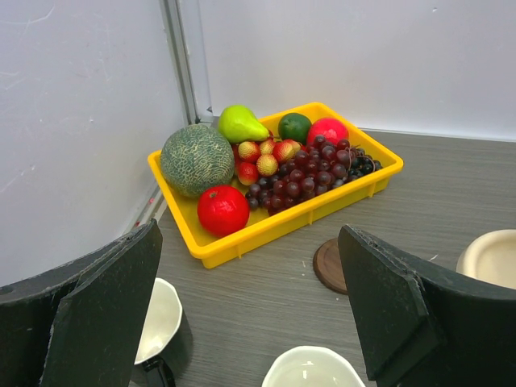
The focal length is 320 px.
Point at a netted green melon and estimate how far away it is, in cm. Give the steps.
Location: (196, 160)
Endpoints: (163, 174), (230, 144)
Span in pixels = sqrt((230 - 163)^2 + (174 - 144)^2) = 73 px
True span: about 11.4 cm
Distance = focal length * true span / span in pixels = 320 * 11.4 / 73 = 50.0 cm
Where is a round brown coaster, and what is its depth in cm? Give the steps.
Location: (326, 258)
Endpoints: (323, 243), (332, 289)
Span in pixels = sqrt((332 - 323)^2 + (289 - 243)^2) = 47 px
True span: about 6.8 cm
Distance = focal length * true span / span in pixels = 320 * 6.8 / 47 = 46.3 cm
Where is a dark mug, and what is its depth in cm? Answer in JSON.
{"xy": [165, 348], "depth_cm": 27.9}
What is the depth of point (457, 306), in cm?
6.5
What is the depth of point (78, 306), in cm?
7.8
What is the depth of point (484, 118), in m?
0.653
